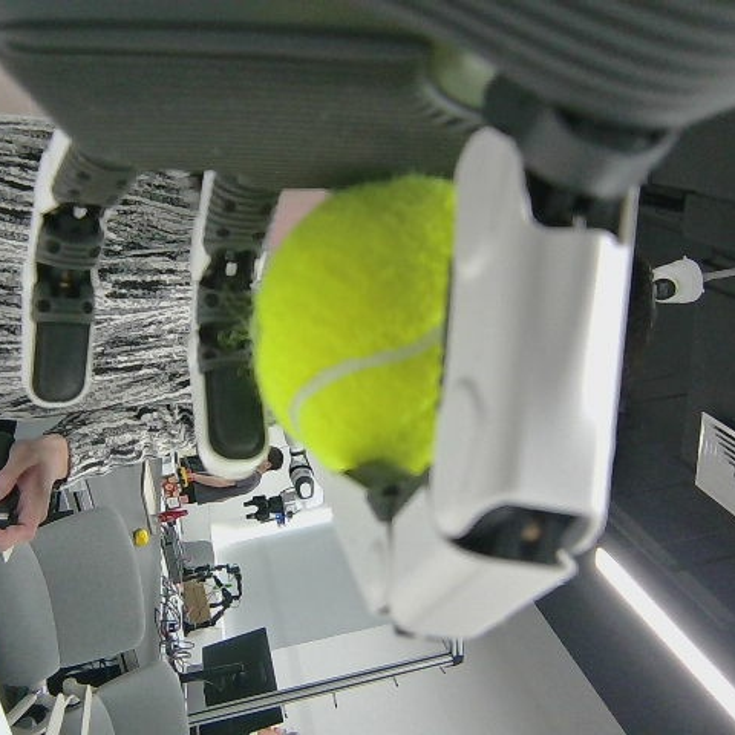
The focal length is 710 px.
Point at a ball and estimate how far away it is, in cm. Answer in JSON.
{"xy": [348, 322], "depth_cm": 10.1}
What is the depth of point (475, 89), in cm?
8.0
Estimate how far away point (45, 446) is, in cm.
86.6
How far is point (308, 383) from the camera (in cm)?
10.5
